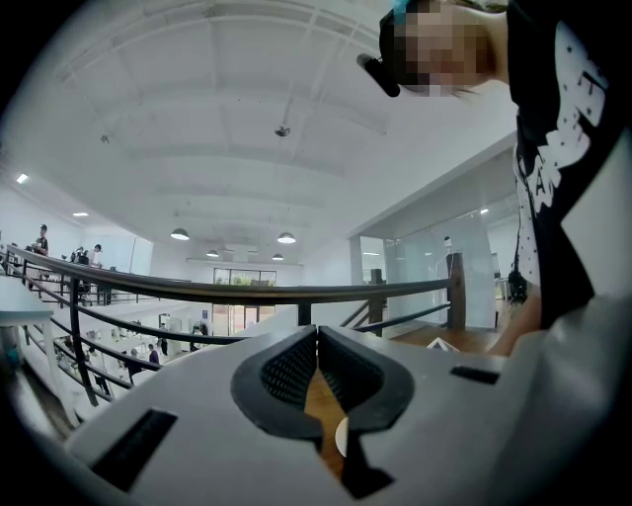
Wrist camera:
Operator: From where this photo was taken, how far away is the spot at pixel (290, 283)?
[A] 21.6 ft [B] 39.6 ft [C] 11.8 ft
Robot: [A] 21.6 ft
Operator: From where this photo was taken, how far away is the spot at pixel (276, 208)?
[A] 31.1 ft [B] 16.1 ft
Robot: [B] 16.1 ft
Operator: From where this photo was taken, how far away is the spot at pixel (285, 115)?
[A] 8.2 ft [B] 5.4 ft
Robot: [B] 5.4 ft
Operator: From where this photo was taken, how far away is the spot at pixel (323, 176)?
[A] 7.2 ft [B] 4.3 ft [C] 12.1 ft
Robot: [C] 12.1 ft
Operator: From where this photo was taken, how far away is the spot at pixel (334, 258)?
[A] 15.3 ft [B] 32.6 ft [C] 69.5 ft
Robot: [A] 15.3 ft
